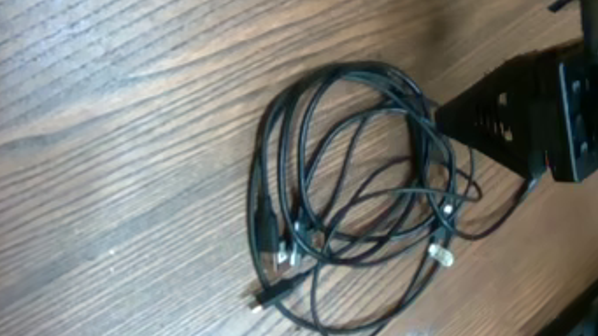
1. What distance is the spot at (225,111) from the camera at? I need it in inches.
It's roughly 14.3 inches from the lens.
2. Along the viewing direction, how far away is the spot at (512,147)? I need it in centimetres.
Approximately 30.0 centimetres.
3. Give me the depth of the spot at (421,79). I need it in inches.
Around 16.5 inches.
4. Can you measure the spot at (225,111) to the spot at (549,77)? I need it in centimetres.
Approximately 19.3 centimetres.
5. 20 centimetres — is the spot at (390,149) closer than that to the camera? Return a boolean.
false
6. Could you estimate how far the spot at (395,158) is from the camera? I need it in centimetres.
It's about 42.0 centimetres away.
